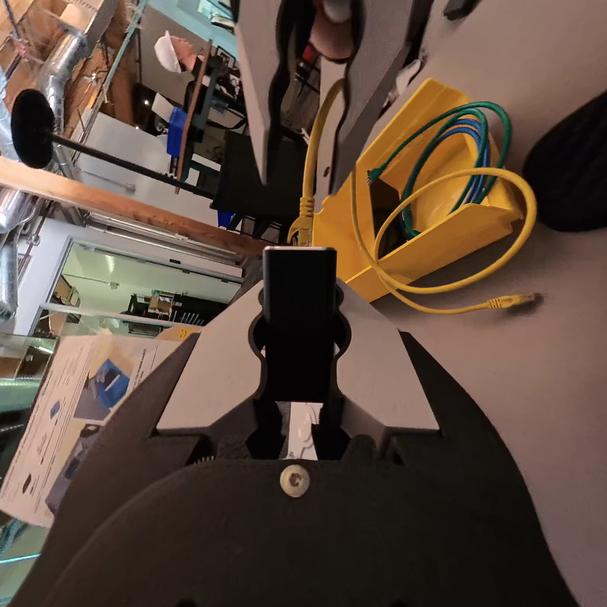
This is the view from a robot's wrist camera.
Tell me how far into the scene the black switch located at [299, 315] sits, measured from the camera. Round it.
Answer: About 0.10m.
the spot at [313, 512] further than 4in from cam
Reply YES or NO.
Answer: NO.
